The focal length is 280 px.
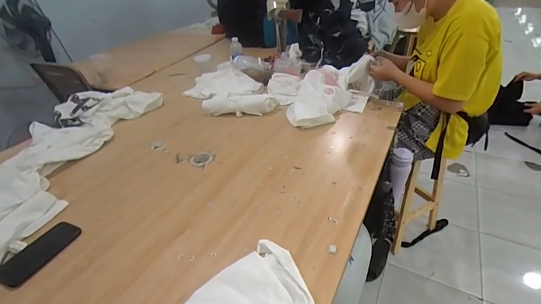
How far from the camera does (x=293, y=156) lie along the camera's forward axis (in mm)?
829

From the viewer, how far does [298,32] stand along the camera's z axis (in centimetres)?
153.6

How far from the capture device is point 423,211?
1387 millimetres

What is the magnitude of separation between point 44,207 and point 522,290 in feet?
5.949

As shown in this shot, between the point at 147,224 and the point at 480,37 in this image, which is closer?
the point at 147,224

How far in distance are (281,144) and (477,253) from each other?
48.08 inches

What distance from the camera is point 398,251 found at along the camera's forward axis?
1.403 meters

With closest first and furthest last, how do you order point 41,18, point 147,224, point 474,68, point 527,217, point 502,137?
point 147,224 < point 474,68 < point 527,217 < point 41,18 < point 502,137

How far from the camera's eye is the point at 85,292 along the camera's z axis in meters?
0.536

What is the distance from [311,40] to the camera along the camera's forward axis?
5.014 ft

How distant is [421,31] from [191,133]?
3.112 ft

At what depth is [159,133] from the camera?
988 mm

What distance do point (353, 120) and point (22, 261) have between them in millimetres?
968

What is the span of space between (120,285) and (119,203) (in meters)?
0.267

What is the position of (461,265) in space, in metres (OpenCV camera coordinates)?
(0.920, 0.545, 1.333)

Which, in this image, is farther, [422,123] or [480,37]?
[422,123]

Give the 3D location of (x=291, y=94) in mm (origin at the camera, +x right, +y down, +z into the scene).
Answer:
(82, -232, 1111)

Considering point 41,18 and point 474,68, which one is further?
point 41,18

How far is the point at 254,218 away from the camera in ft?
2.120

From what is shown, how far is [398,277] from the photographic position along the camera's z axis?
4.306 ft

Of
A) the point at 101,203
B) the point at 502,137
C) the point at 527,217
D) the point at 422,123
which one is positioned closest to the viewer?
the point at 101,203

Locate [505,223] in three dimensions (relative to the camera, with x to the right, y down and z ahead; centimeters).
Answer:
(124.7, 38.2, 147.2)

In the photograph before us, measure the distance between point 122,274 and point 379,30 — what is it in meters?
2.081
